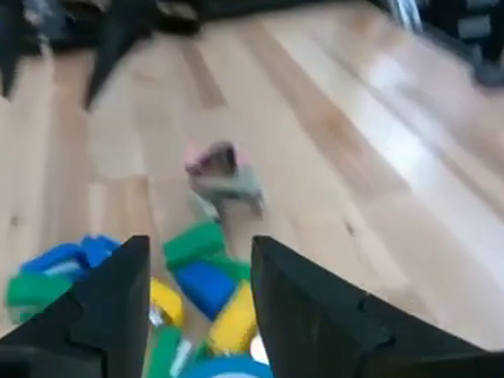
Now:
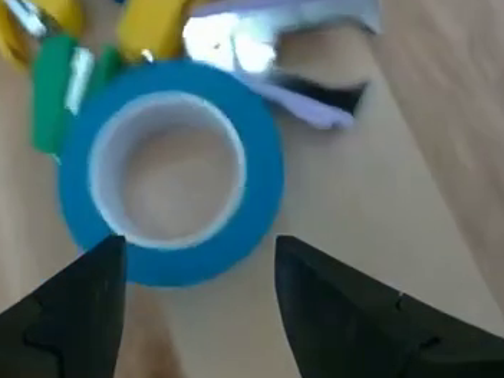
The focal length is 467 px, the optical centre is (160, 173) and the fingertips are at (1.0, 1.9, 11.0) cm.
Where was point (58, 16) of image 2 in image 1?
[174, 317]
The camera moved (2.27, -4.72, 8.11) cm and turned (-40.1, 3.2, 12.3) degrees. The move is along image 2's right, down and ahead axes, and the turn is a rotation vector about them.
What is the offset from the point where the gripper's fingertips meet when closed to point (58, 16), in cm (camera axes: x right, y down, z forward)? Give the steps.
Same point in image 1: (174, 317)
Lens distortion: small
Corrected for the turn = (174, 317) rotated by (40.1, -3.2, -12.3) degrees = (141, -26)
Parallax in x = 141 - 58 = 83 px
Pixels from centre = 141 - 160 = -19 px
Depth = (focal length · move right - pixels from centre · move ahead) / parallax = (467 · 2.27 - (-19) · 8.11) / 83 = (1060.09 - (-154.09)) / 83 = 1214.18 / 83 = 14.6 cm
Right of the camera = (x - centre x) · depth / focal length = (58 - 160) · 14.6 / 467 = -3.2 cm
Down from the camera = (y - centre y) · depth / focal length = (16 - 173) · 14.6 / 467 = -4.9 cm
From the fingertips = (right, down, depth) - fingertips = (-3.2, -4.9, 14.6) - (1.0, 1.9, 11.0) = (-4.2, -6.8, 3.6) cm
Between the fingers? no
